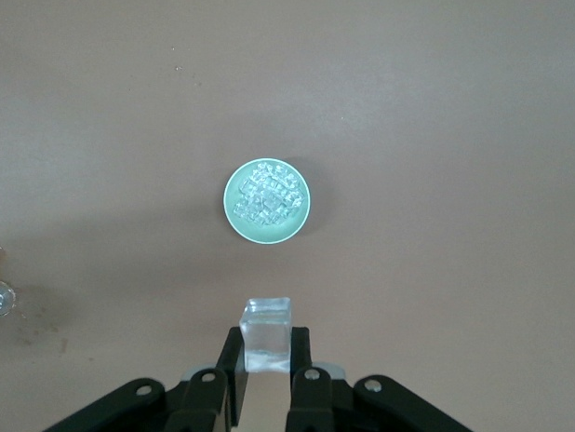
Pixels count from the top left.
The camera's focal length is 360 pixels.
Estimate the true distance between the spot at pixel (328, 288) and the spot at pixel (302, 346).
Approximately 0.510 metres
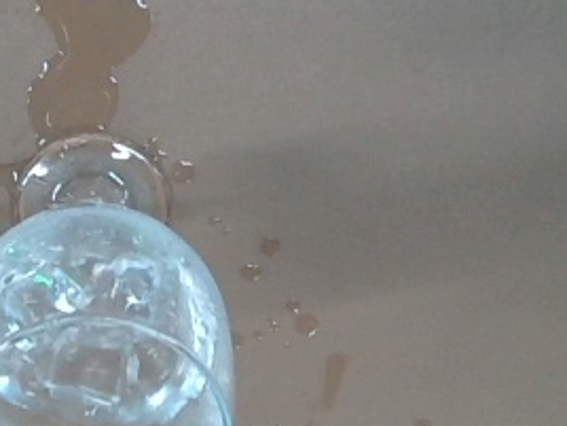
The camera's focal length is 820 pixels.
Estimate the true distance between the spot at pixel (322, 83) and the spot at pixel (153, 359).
Approximately 0.208 metres
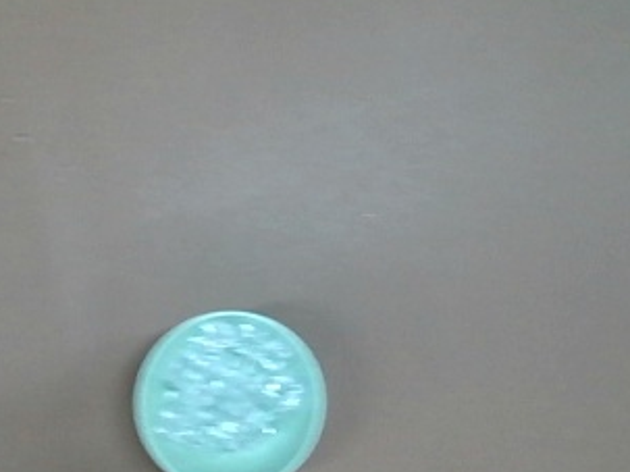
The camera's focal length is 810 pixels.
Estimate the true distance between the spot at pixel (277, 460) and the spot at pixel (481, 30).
Approximately 0.367 metres
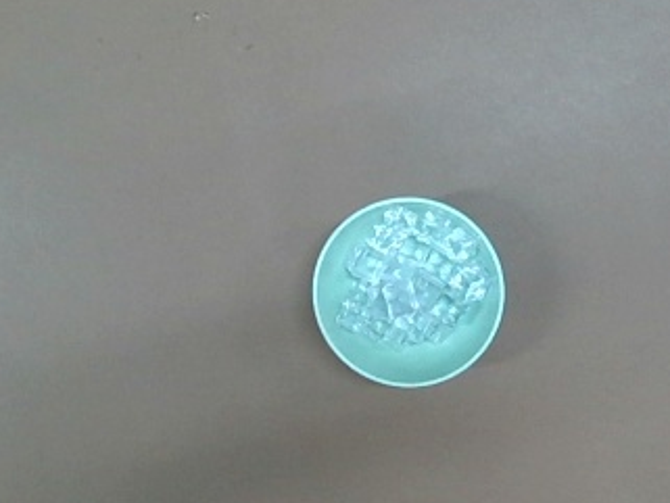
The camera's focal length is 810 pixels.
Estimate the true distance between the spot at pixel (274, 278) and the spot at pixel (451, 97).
Approximately 0.191 metres
